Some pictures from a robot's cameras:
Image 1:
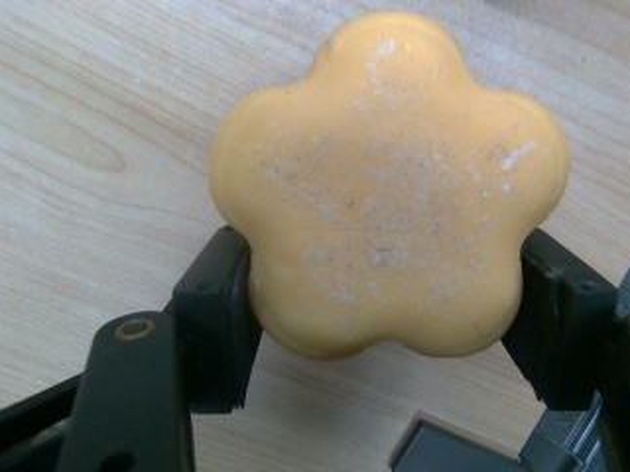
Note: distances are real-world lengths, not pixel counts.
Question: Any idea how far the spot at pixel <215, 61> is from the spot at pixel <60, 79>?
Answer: 4.2cm

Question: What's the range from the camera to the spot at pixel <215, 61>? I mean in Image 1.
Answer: 11.8cm

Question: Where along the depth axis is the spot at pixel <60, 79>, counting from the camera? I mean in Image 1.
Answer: 12.1cm

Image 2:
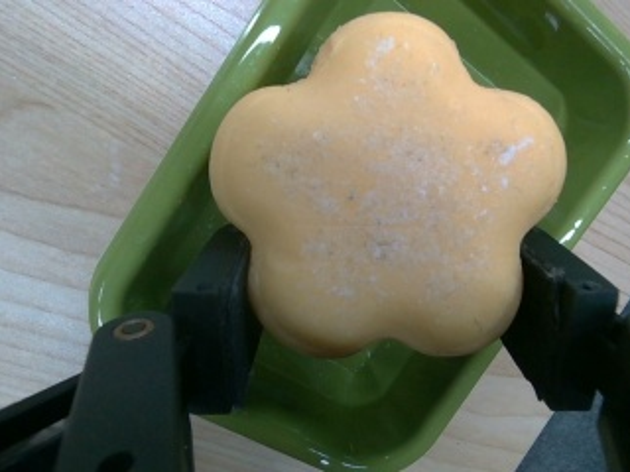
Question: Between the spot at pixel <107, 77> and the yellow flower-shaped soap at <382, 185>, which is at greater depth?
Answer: the spot at pixel <107, 77>

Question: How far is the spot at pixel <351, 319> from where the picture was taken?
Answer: 7.4cm

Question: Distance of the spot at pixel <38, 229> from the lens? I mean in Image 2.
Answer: 12.8cm

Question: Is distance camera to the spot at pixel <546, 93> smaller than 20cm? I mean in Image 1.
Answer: yes

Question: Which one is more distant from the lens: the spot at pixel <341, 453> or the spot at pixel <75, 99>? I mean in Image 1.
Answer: the spot at pixel <341, 453>

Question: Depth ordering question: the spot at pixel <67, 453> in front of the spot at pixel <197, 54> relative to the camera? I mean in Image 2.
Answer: yes

